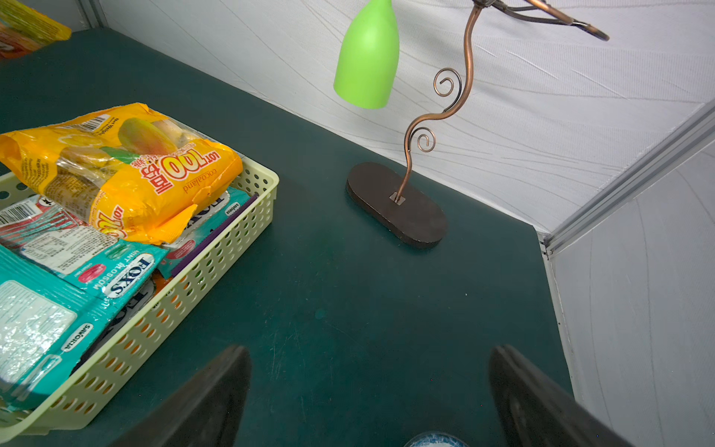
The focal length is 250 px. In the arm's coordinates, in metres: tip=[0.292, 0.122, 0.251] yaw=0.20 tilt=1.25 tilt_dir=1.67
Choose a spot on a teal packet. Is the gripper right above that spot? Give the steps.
Teal packet: at (209, 218)
Where the gripper would land: (302, 436)
Gap right in the image ≈ -0.160 m
Gap up in the image ≈ 0.194 m
Image right, in the arm's axes = (cos(yaw), sin(yaw)) = (cos(0.20), sin(0.20)) = (0.980, 0.199)
Image up, in the arm's axes = (-sin(yaw), cos(yaw)) = (-0.199, 0.980)
Move = gap right · image right + gap up · image up = -0.160 · (0.980, 0.199) + 0.194 · (-0.199, 0.980) = (-0.195, 0.158) m
New position = tip + move = (0.292, 0.122) + (-0.195, 0.158) = (0.097, 0.280) m
Distance to move = √((-0.195)² + 0.158²) = 0.251 m
Lined up (within 0.02 m)? 0.251 ≥ 0.02, so no
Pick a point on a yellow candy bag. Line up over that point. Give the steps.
Yellow candy bag: at (123, 165)
Where the gripper would land: (302, 436)
Gap right in the image ≈ -0.224 m
Gap up in the image ≈ 0.178 m
Image right, in the arm's axes = (cos(yaw), sin(yaw)) = (cos(0.20), sin(0.20)) = (0.980, 0.199)
Image up, in the arm's axes = (-sin(yaw), cos(yaw)) = (-0.199, 0.980)
Move = gap right · image right + gap up · image up = -0.224 · (0.980, 0.199) + 0.178 · (-0.199, 0.980) = (-0.255, 0.130) m
New position = tip + move = (0.292, 0.122) + (-0.255, 0.130) = (0.037, 0.252) m
Distance to move = √((-0.255)² + 0.130²) = 0.286 m
Already lined up (within 0.02 m)? 0.286 ≥ 0.02, so no
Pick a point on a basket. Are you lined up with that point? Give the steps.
Basket: at (73, 405)
Where the gripper would land: (302, 436)
Gap right in the image ≈ -0.185 m
Gap up in the image ≈ 0.008 m
Image right, in the arm's axes = (cos(yaw), sin(yaw)) = (cos(0.20), sin(0.20)) = (0.980, 0.199)
Image up, in the arm's axes = (-sin(yaw), cos(yaw)) = (-0.199, 0.980)
Move = gap right · image right + gap up · image up = -0.185 · (0.980, 0.199) + 0.008 · (-0.199, 0.980) = (-0.183, -0.029) m
New position = tip + move = (0.292, 0.122) + (-0.183, -0.029) = (0.109, 0.093) m
Distance to move = √((-0.183)² + (-0.029)²) = 0.185 m
Lined up (within 0.02 m)? 0.185 ≥ 0.02, so no
